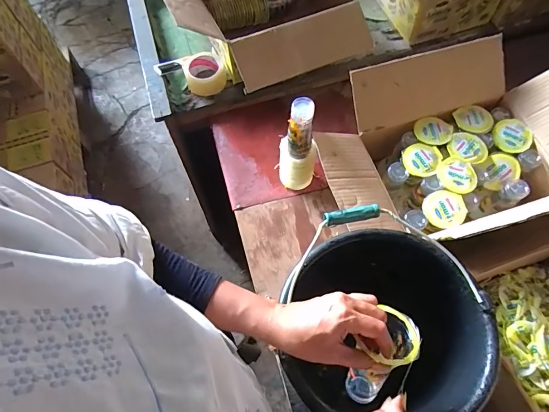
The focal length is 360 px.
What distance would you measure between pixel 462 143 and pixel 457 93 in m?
0.115

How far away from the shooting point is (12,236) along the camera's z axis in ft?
0.657

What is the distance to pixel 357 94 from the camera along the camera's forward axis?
28.19 inches

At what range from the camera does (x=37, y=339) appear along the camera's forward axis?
0.602 feet

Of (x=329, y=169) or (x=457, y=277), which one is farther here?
(x=329, y=169)

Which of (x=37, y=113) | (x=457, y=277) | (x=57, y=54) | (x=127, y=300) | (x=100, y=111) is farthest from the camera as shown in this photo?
(x=100, y=111)

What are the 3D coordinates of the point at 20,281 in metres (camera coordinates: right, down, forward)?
(-0.130, 0.039, 0.186)

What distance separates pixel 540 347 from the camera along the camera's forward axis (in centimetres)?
54.7

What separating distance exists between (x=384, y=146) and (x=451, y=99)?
6.38 inches

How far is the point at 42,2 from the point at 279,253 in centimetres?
228.7

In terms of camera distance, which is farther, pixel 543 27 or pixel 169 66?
pixel 543 27

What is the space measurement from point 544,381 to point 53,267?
0.669 meters

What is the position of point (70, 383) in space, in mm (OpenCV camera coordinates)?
(-104, 90, 185)

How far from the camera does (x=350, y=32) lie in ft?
2.723

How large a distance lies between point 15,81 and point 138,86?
60.7 cm

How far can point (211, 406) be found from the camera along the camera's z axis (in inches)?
9.30

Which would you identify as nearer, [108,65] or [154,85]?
[154,85]

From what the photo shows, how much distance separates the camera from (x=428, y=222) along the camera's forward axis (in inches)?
25.32

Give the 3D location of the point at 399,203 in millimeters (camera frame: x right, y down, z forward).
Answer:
(272, -7, 793)

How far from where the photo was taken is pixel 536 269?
2.130 feet

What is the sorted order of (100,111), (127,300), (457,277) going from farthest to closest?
1. (100,111)
2. (457,277)
3. (127,300)

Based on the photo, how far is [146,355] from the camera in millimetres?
229

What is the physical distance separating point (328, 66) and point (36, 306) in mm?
836
